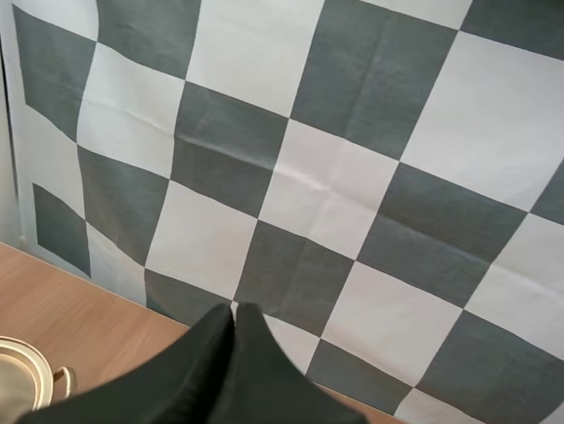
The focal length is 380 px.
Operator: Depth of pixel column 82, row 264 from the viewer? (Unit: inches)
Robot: 29.3 inches.
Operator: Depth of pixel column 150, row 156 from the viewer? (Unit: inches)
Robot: 22.8 inches.
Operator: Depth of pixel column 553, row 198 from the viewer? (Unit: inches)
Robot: 16.6 inches.
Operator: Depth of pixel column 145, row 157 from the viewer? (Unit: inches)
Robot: 22.9 inches.
